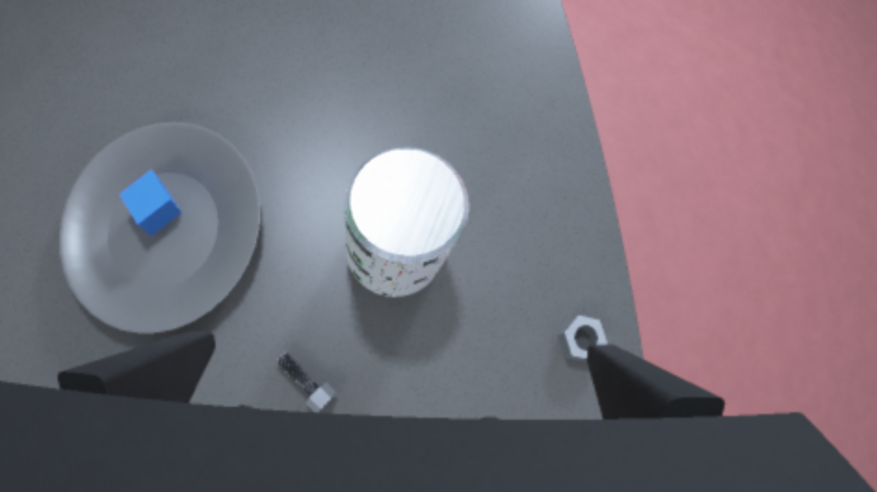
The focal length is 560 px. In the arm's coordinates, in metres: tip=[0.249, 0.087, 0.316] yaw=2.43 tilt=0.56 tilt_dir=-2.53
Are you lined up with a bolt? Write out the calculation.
Bolt: pixel (307, 383)
Spot straight below the gripper: (367, 384)
Offset right in the image ≈ -0.043 m
Offset up in the image ≈ -0.002 m
Image right, in the arm's axes = (cos(yaw), sin(yaw)) = (cos(2.43), sin(2.43)) = (-0.757, 0.653)
Image up, in the arm's axes = (-sin(yaw), cos(yaw)) = (-0.653, -0.757)
Move = offset right × image right + offset up × image up = -0.043 × (-0.757, 0.653) + (-0.002) × (-0.653, -0.757) = (0.034, -0.027) m
Goal = tip + move = (0.249, 0.087) + (0.034, -0.027) = (0.283, 0.060) m
Distance to move = √(0.034² + (-0.027)²) = 0.043 m
Lined up (within 0.02 m)? 0.043 ≥ 0.02, so no
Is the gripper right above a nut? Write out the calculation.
Nut: pixel (569, 336)
Spot straight below the gripper: (367, 384)
Offset right in the image ≈ 0.152 m
Offset up in the image ≈ 0.040 m
Image right, in the arm's axes = (cos(yaw), sin(yaw)) = (cos(2.43), sin(2.43)) = (-0.757, 0.653)
Image up, in the arm's axes = (-sin(yaw), cos(yaw)) = (-0.653, -0.757)
Move = offset right × image right + offset up × image up = 0.152 × (-0.757, 0.653) + 0.040 × (-0.653, -0.757) = (-0.141, 0.069) m
Goal = tip + move = (0.249, 0.087) + (-0.141, 0.069) = (0.108, 0.156) m
Distance to move = √((-0.141)² + 0.069²) = 0.157 m
Lined up (within 0.02 m)? 0.157 ≥ 0.02, so no
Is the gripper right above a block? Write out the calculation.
Block: pixel (149, 203)
Spot straight below the gripper: (367, 384)
Offset right in the image ≈ -0.171 m
Offset up in the image ≈ 0.120 m
Image right, in the arm's axes = (cos(yaw), sin(yaw)) = (cos(2.43), sin(2.43)) = (-0.757, 0.653)
Image up, in the arm's axes = (-sin(yaw), cos(yaw)) = (-0.653, -0.757)
Move = offset right × image right + offset up × image up = -0.171 × (-0.757, 0.653) + 0.120 × (-0.653, -0.757) = (0.051, -0.203) m
Goal = tip + move = (0.249, 0.087) + (0.051, -0.203) = (0.300, -0.116) m
Distance to move = √(0.051² + (-0.203)²) = 0.209 m
Lined up (within 0.02 m)? 0.209 ≥ 0.02, so no
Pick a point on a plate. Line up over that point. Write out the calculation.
Plate: pixel (179, 251)
Spot straight below the gripper: (367, 384)
Offset right in the image ≈ -0.152 m
Offset up in the image ≈ 0.092 m
Image right, in the arm's axes = (cos(yaw), sin(yaw)) = (cos(2.43), sin(2.43)) = (-0.757, 0.653)
Image up, in the arm's axes = (-sin(yaw), cos(yaw)) = (-0.653, -0.757)
Move = offset right × image right + offset up × image up = -0.152 × (-0.757, 0.653) + 0.092 × (-0.653, -0.757) = (0.055, -0.169) m
Goal = tip + move = (0.249, 0.087) + (0.055, -0.169) = (0.304, -0.082) m
Distance to move = √(0.055² + (-0.169)²) = 0.178 m
Lined up before the move (within 0.02 m)? 0.178 ≥ 0.02, so no
